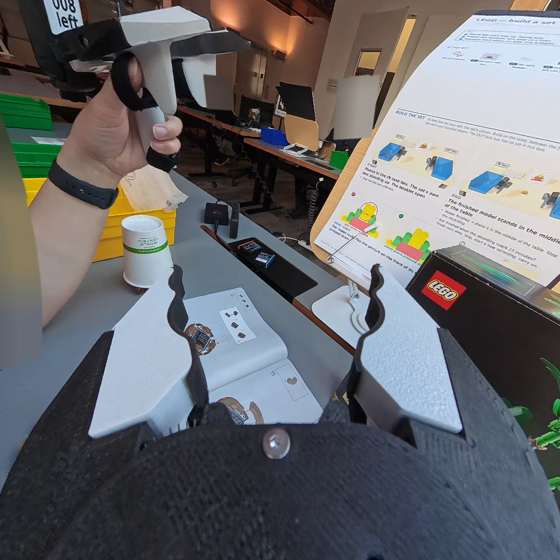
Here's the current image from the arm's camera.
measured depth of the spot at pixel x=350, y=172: 15.7 in
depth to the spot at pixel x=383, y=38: 140.4 in
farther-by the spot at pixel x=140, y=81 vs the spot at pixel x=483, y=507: 6.1 in
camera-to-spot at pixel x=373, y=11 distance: 141.6 in
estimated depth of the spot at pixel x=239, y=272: 21.8 in
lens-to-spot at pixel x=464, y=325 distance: 7.5 in
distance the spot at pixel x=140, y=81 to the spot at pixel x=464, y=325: 13.2 in
